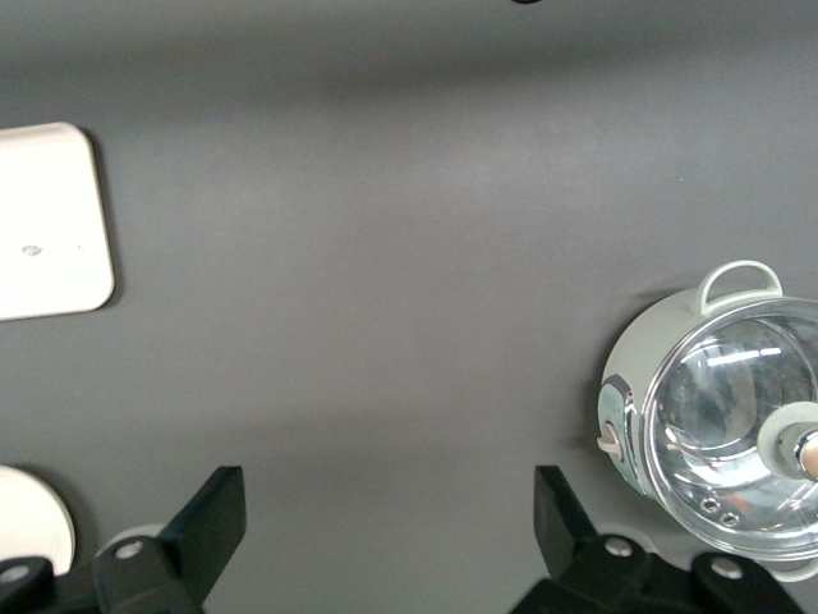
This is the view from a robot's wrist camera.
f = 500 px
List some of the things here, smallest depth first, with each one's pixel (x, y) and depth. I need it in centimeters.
- white electric cooking pot: [708, 407], 51.4 cm
- white rectangular tray: [55, 255], 60.5 cm
- white round plate: [35, 521], 64.3 cm

